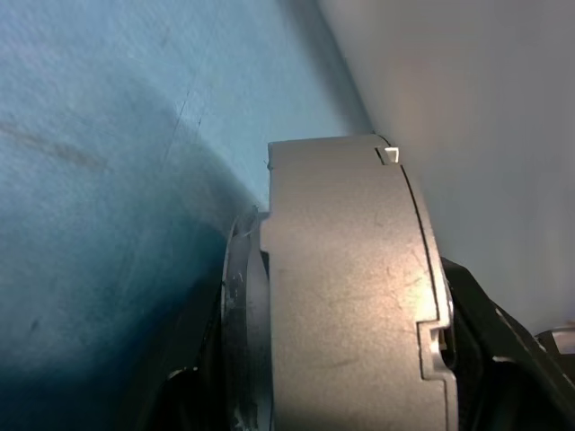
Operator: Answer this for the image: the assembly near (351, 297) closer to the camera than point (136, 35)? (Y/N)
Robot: Y
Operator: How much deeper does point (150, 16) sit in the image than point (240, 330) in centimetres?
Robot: approximately 4.6 cm
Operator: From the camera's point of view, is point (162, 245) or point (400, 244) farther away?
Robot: point (162, 245)
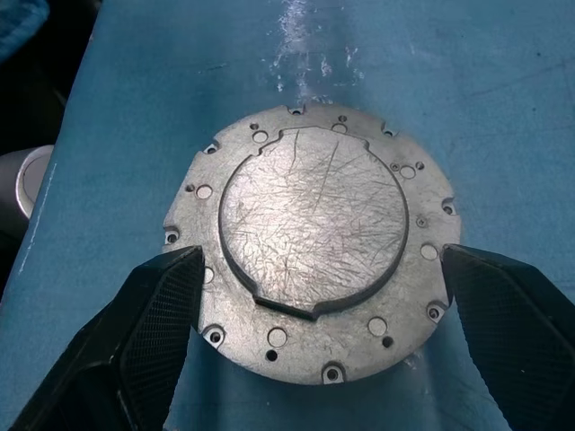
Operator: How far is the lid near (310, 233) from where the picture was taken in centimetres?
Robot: approximately 10.0 cm
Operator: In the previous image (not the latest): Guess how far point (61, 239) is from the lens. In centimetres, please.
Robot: approximately 7.5 cm
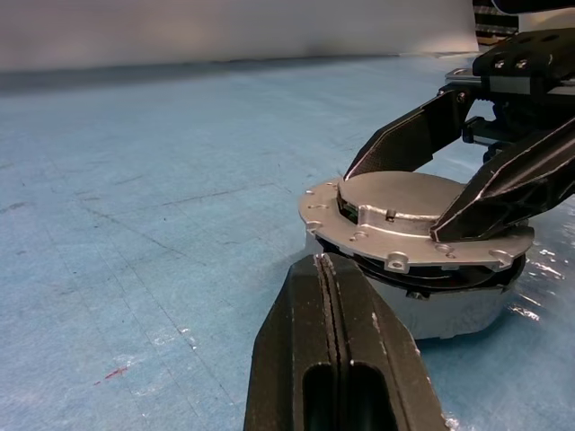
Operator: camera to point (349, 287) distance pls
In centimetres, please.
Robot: approximately 7.9 cm
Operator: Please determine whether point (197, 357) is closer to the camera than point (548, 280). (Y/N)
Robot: Y
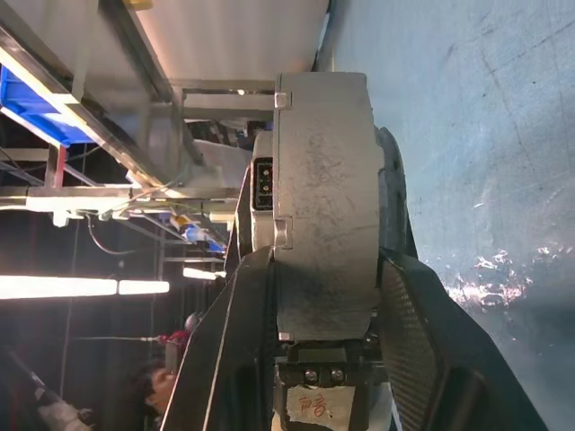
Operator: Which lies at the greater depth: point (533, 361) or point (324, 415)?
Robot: point (533, 361)
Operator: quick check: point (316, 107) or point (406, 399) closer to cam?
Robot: point (406, 399)
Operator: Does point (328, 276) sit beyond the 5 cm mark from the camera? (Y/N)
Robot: Y
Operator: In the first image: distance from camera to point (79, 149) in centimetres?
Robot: approximately 8.3 cm
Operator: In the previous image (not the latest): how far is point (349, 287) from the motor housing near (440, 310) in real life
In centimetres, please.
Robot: approximately 6.2 cm
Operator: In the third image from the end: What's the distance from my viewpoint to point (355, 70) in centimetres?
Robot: approximately 19.0 cm
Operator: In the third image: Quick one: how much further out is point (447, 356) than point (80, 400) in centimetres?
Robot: approximately 2.5 cm
